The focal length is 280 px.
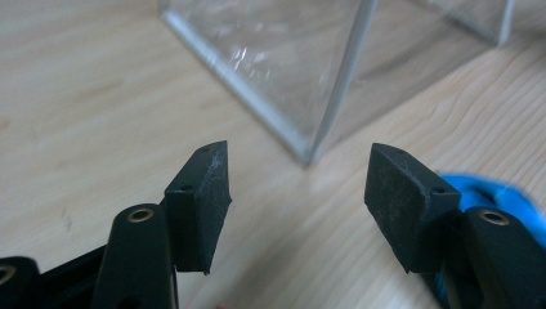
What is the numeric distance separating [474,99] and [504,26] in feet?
0.448

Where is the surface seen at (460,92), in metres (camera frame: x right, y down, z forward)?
(0.153, -0.051, 0.226)

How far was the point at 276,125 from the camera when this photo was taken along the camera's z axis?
0.193 meters

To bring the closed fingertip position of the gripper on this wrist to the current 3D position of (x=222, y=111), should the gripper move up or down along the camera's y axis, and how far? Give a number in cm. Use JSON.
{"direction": "up", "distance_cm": 3.8}

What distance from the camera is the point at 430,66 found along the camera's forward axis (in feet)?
0.796

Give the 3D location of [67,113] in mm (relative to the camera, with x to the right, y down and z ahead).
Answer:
(-139, -28, 188)

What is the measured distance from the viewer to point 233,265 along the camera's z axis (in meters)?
0.141

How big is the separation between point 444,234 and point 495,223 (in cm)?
1.2

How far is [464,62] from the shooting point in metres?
0.249

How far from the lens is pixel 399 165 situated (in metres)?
0.084

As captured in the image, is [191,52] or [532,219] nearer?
[532,219]

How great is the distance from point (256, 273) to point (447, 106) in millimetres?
190

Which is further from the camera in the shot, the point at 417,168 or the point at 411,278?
the point at 411,278

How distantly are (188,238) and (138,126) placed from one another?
137mm

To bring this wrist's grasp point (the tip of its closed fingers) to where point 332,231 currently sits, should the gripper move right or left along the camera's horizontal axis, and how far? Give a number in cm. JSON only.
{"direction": "right", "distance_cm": 2.3}

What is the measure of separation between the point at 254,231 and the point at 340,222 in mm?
49

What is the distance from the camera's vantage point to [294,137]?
189mm

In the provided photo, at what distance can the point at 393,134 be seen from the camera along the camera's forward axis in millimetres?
196

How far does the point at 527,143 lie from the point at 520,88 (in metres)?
0.065

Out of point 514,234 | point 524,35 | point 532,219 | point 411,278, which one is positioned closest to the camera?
point 514,234

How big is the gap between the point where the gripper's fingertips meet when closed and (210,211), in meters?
0.043

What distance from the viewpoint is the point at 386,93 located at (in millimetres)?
219

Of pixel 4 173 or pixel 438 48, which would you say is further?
pixel 438 48

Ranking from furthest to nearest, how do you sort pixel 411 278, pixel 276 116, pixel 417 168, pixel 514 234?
pixel 276 116 → pixel 411 278 → pixel 417 168 → pixel 514 234

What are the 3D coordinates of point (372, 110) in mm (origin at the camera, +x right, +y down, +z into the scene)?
(74, -33, 208)

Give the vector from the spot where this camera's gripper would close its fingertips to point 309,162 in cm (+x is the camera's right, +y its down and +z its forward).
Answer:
(1.4, -0.2, 6.4)

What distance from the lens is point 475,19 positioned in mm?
292
